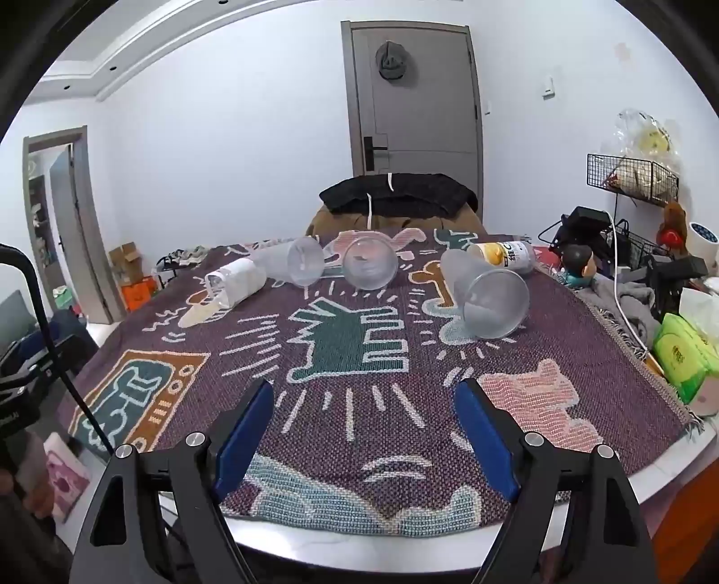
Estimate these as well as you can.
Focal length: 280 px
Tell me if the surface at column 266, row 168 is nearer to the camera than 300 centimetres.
yes
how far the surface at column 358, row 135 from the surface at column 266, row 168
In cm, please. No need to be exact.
The distance is about 67 centimetres.
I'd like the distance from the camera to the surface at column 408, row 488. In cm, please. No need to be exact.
16 centimetres or so.
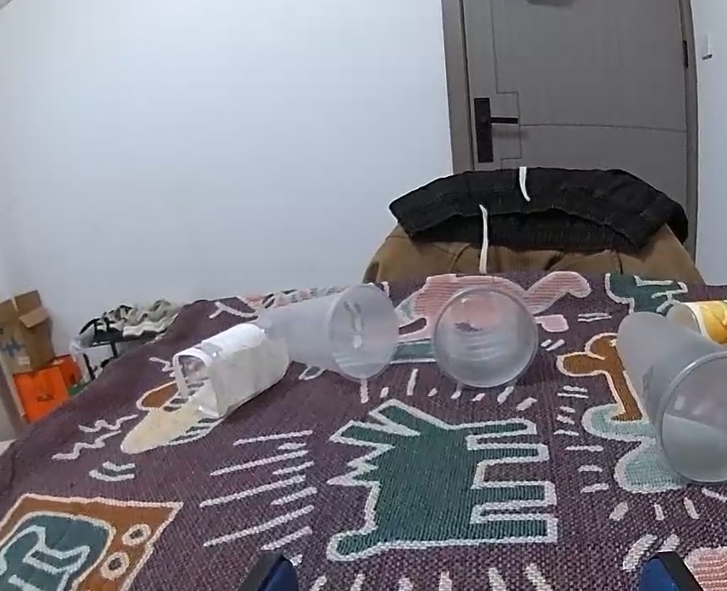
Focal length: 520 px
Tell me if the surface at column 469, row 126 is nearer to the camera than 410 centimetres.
yes
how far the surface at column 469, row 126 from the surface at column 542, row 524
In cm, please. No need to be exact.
The distance is about 171 centimetres.
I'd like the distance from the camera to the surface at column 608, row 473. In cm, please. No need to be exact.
28 centimetres or so.
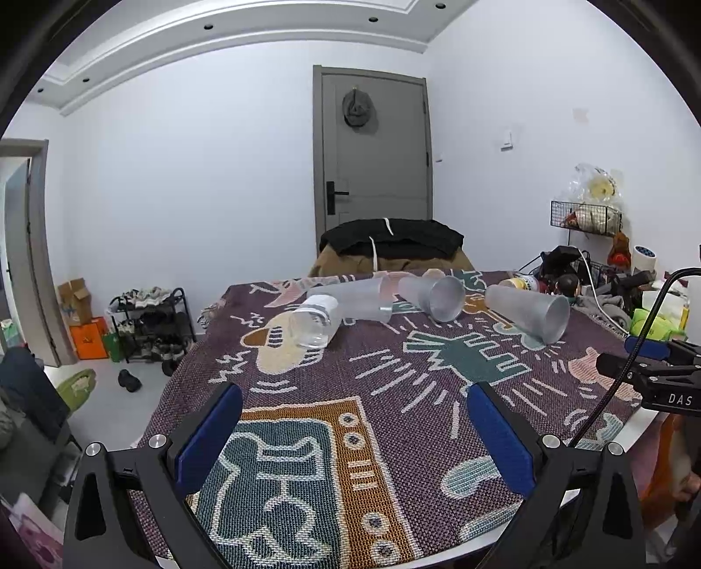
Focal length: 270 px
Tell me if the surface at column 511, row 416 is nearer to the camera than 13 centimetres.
yes
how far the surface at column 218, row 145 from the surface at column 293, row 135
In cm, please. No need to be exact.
The distance is about 53 centimetres.
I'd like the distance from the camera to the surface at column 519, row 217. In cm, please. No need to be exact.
110 centimetres or so.
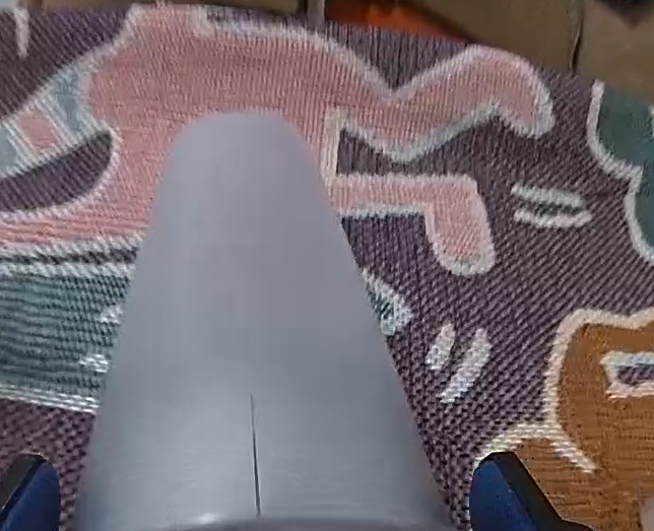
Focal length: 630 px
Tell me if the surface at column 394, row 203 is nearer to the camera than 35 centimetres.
yes
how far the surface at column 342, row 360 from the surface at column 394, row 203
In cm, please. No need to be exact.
The distance is about 15 centimetres.
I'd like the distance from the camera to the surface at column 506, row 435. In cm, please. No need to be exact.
20 centimetres or so.
